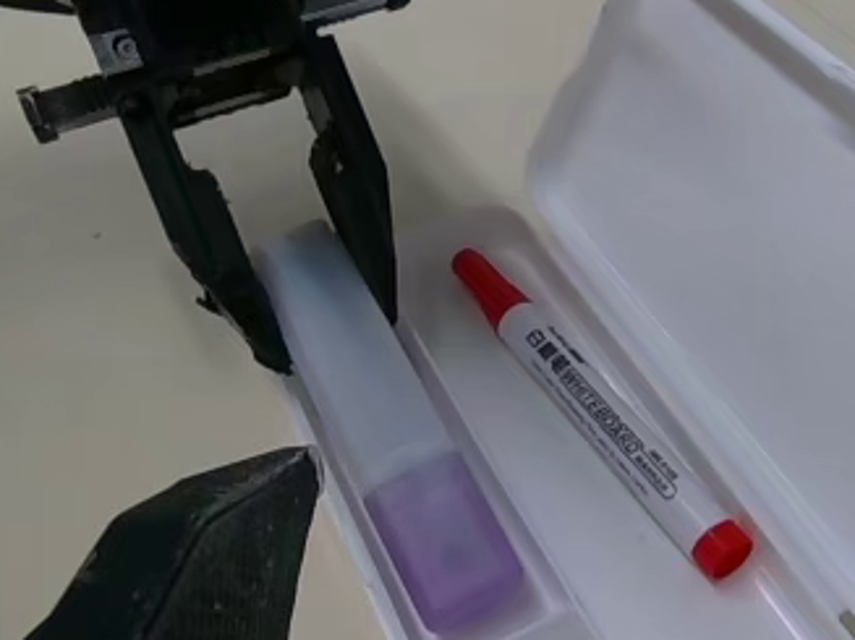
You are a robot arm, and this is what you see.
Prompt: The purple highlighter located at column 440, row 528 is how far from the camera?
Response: 0.246 m

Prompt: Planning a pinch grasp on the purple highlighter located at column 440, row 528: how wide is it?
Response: 0.029 m

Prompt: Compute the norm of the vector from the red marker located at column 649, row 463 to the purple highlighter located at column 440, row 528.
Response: 0.054 m

